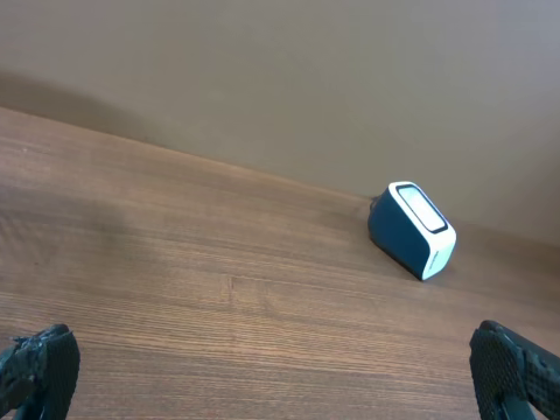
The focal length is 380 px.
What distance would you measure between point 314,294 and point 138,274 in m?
0.18

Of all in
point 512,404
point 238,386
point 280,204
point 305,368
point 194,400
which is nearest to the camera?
point 512,404

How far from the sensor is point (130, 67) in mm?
525

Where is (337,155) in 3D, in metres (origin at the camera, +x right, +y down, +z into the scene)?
(0.098, -0.092, 0.648)

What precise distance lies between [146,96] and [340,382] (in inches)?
18.07

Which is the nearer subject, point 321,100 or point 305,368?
point 305,368

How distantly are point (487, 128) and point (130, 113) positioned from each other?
591mm

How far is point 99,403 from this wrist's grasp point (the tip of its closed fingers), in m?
0.20

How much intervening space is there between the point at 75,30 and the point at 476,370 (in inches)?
22.85

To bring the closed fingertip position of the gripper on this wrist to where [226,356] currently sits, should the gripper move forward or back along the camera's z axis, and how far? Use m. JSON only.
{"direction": "forward", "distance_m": 0.207}

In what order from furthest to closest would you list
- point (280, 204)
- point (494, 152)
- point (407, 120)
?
point (494, 152) > point (407, 120) > point (280, 204)

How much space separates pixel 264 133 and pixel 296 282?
0.28 metres

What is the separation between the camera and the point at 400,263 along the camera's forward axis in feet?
1.75

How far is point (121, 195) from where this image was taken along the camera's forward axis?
439mm

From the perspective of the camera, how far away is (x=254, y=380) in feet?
0.95

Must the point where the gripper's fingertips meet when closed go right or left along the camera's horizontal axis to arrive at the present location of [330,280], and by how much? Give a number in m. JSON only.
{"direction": "right", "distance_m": 0.061}

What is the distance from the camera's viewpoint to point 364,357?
355 mm

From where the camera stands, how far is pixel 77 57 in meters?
0.51

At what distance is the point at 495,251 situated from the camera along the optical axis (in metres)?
0.70

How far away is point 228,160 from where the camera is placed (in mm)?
624

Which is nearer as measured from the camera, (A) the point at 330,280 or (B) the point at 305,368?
(B) the point at 305,368

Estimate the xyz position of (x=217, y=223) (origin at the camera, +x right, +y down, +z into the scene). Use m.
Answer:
(-0.076, 0.016, 0.459)

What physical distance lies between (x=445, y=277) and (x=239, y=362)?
1.201 ft

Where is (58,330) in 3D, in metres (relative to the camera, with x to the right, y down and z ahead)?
(-0.051, 0.028, 0.086)

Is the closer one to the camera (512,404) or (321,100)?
(512,404)

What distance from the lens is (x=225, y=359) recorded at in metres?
0.30

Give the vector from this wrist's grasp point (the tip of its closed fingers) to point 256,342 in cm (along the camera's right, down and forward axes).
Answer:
(-1.8, 8.0, 22.9)
